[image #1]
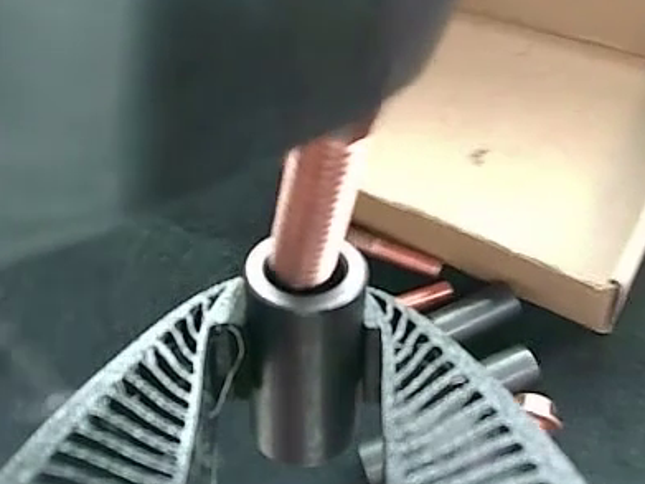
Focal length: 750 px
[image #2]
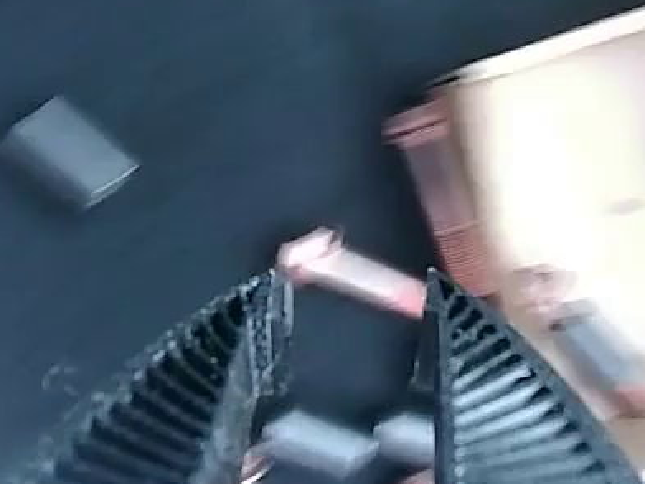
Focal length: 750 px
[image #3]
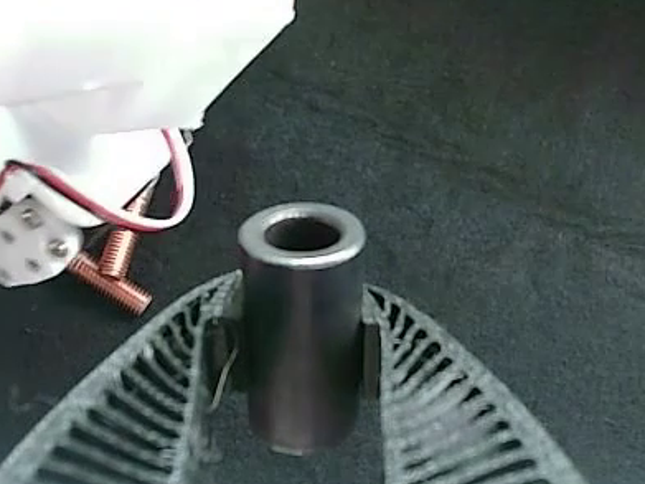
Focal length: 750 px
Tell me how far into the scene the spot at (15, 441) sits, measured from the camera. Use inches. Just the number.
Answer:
10.5
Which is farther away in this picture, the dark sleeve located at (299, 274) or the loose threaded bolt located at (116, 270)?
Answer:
loose threaded bolt
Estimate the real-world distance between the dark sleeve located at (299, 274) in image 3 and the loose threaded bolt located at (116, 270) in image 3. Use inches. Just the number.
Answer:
7.4
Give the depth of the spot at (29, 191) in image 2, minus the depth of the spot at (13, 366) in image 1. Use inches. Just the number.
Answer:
-3.8
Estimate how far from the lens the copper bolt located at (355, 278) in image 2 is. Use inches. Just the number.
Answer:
11.3
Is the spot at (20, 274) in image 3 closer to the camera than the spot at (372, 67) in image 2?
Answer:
Yes.
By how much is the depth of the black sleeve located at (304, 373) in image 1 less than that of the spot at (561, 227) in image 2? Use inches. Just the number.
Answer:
7.3
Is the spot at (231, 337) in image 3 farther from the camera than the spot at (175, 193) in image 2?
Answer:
No.
